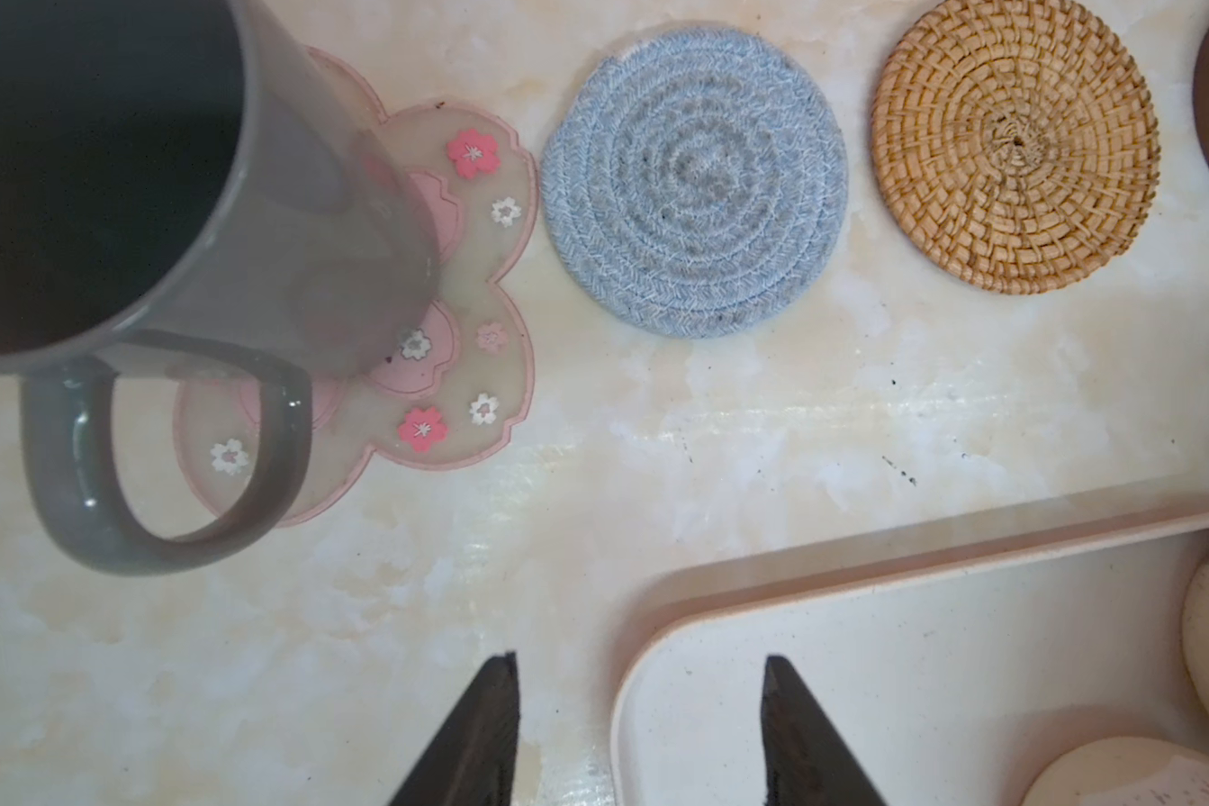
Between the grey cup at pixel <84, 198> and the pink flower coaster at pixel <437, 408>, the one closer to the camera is the grey cup.
